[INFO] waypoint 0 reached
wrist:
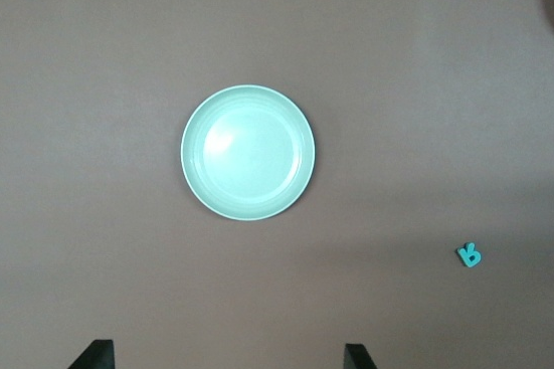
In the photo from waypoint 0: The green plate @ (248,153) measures 20.2 cm across.
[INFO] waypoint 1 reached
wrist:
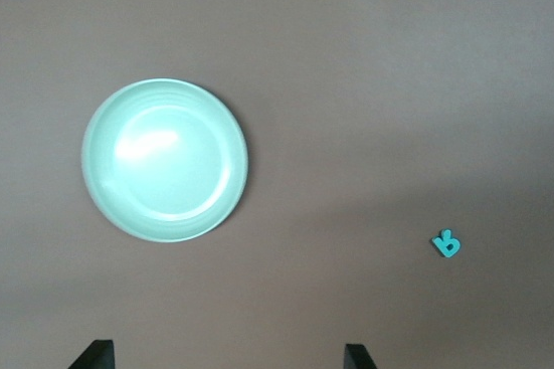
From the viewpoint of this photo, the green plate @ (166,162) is 49.9 cm away.
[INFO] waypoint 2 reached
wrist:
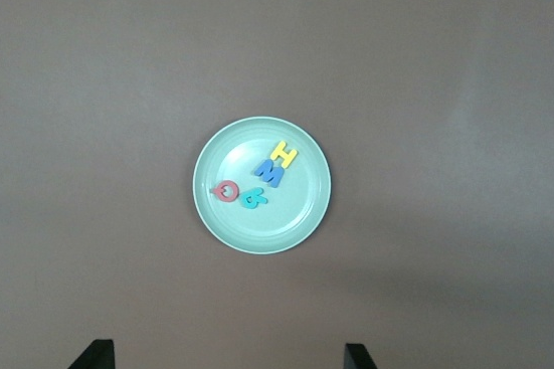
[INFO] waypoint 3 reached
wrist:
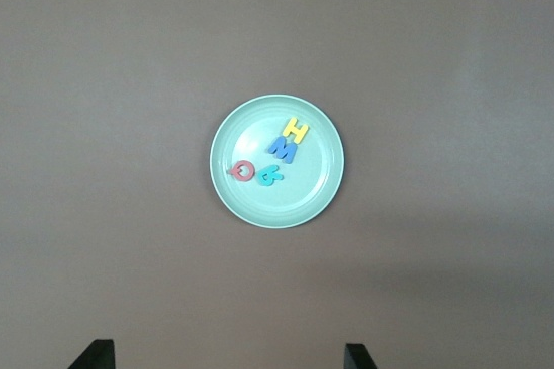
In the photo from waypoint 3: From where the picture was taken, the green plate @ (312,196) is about 60.3 cm away.
